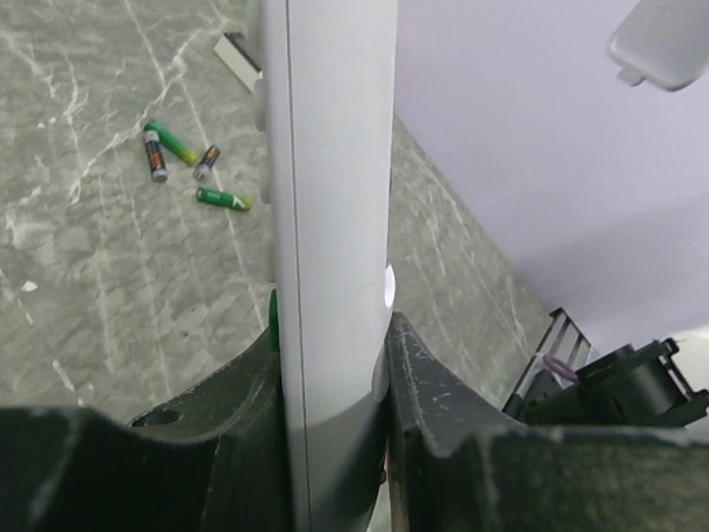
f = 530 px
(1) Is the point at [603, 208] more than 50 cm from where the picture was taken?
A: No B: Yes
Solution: B: Yes
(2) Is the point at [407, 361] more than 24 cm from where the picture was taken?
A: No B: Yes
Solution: A: No
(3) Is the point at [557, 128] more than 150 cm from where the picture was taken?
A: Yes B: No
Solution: B: No
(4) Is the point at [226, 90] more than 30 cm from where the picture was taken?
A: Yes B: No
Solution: A: Yes
